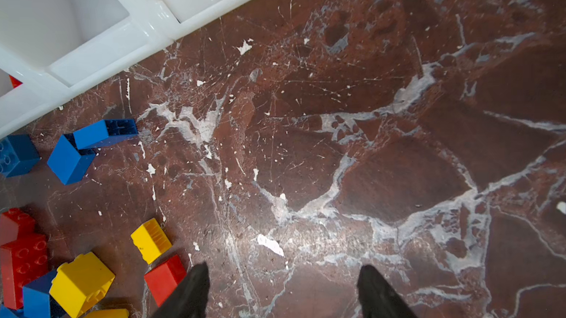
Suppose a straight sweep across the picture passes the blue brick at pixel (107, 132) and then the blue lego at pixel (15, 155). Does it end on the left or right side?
left

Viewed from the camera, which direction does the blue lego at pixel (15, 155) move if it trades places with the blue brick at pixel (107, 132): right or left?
right

